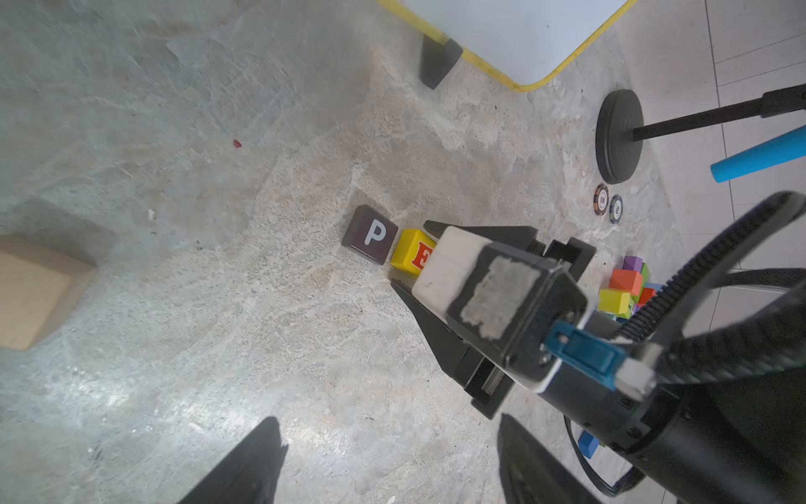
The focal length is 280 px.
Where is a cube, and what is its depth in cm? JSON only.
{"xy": [415, 245], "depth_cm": 20.6}
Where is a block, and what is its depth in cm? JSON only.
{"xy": [370, 233], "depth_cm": 18.9}
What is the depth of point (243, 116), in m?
0.153
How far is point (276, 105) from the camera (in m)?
0.161
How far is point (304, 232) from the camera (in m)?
0.178
